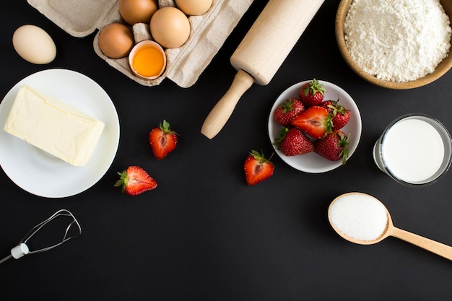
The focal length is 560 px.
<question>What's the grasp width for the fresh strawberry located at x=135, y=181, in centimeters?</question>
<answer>Best guess: 3.5 cm.</answer>
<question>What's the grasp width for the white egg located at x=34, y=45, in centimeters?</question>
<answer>Best guess: 4.1 cm.</answer>
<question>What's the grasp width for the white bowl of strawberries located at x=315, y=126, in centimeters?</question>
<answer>Best guess: 10.7 cm.</answer>
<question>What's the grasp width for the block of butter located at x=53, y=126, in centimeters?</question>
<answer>Best guess: 5.8 cm.</answer>
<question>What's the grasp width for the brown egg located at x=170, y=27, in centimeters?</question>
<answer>Best guess: 4.3 cm.</answer>
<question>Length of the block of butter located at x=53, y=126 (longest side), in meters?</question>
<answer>0.105 m end to end.</answer>
